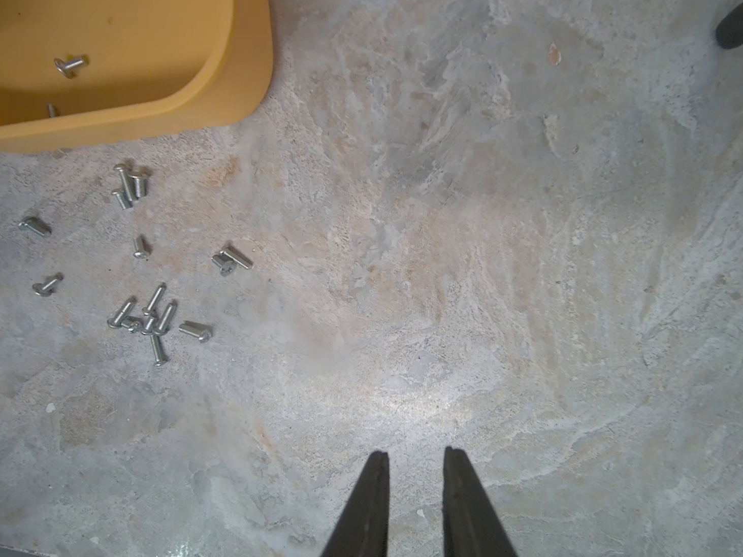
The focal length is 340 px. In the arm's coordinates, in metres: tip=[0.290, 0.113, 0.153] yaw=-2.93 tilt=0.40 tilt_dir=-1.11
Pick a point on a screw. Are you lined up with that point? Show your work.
Screw: at (42, 289)
Where the gripper would land: (439, 332)
Gap right in the picture: about -0.307 m
Gap up in the picture: about 0.024 m
Picture right, in the arm's axes = (cos(yaw), sin(yaw)) = (cos(-2.93), sin(-2.93)) = (-0.978, -0.210)
Picture up, in the arm's axes = (-sin(yaw), cos(yaw)) = (0.210, -0.978)
Move = gap right * picture right + gap up * picture up = -0.307 * (-0.978, -0.210) + 0.024 * (0.210, -0.978) = (0.305, 0.041) m
Target = tip + move = (0.290, 0.113) + (0.305, 0.041) = (0.595, 0.154) m
Length of the move = sqrt(0.305^2 + 0.041^2) = 0.308 m
Lined up (within 0.02 m)? 0.308 >= 0.02, so no
